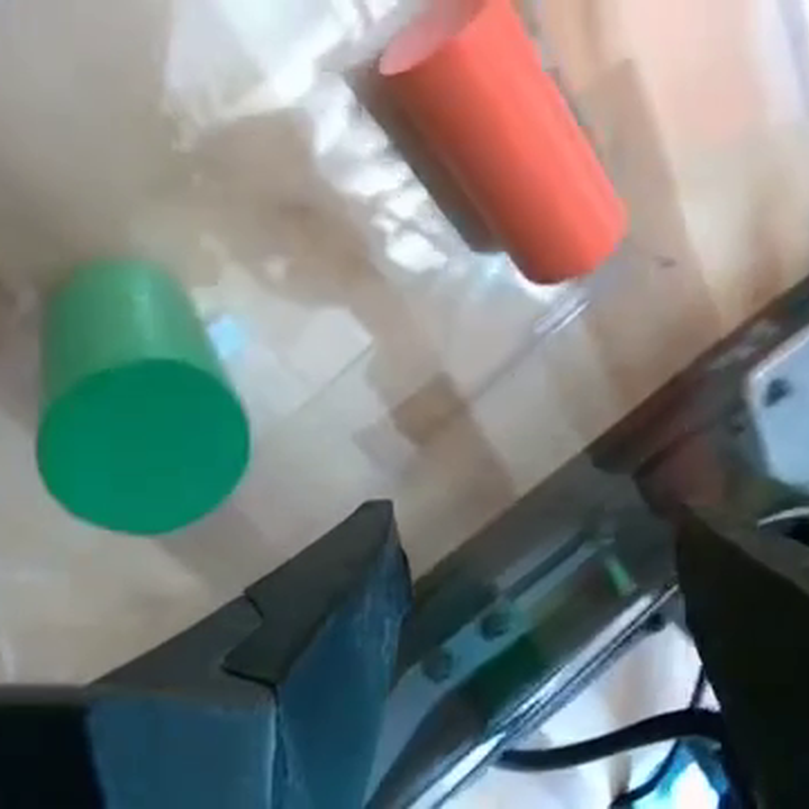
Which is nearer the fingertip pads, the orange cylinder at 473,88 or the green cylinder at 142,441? green cylinder
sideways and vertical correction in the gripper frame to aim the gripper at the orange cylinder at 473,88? left 1.3 cm, up 6.5 cm
